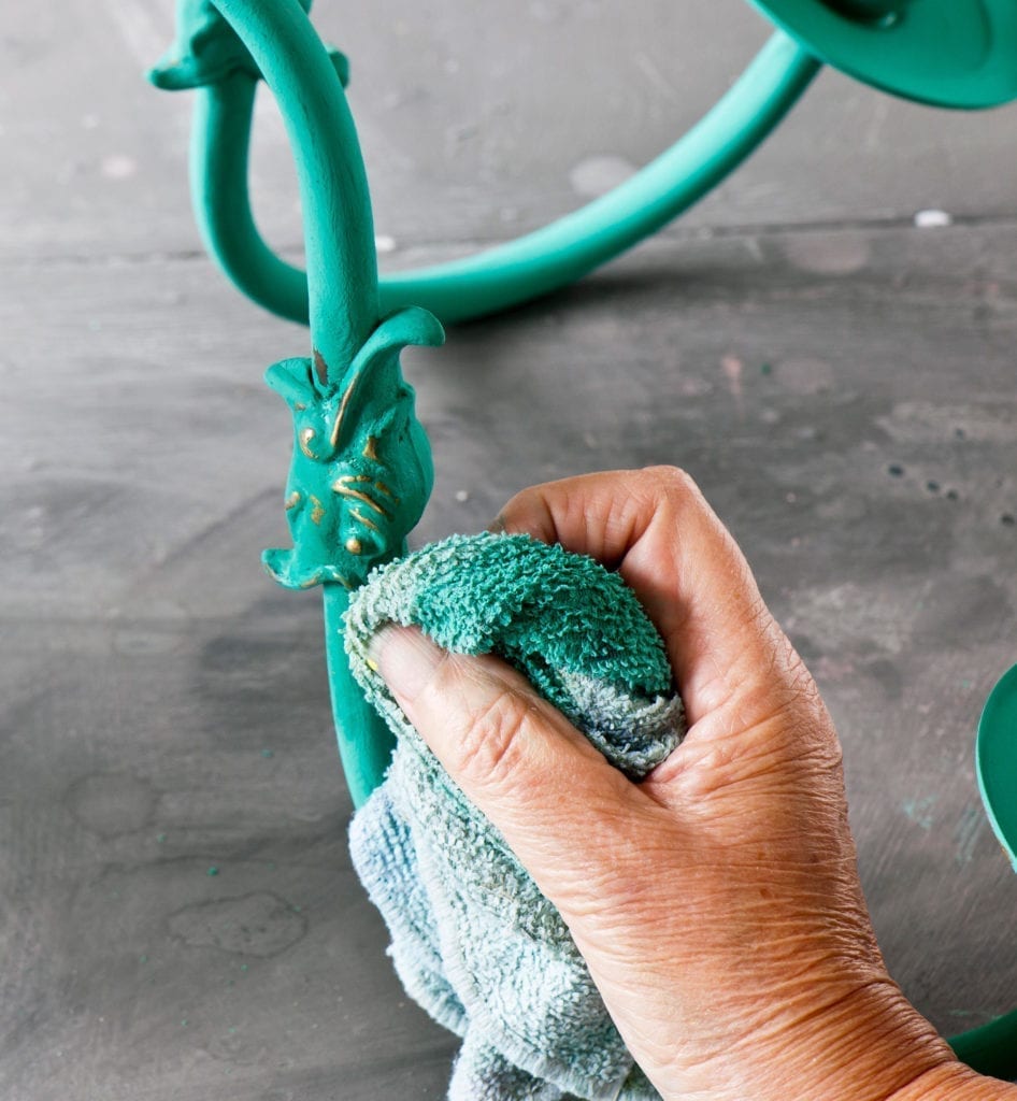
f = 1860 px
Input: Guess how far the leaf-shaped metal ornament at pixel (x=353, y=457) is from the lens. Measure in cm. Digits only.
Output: 47
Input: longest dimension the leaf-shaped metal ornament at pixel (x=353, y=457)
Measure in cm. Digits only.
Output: 7
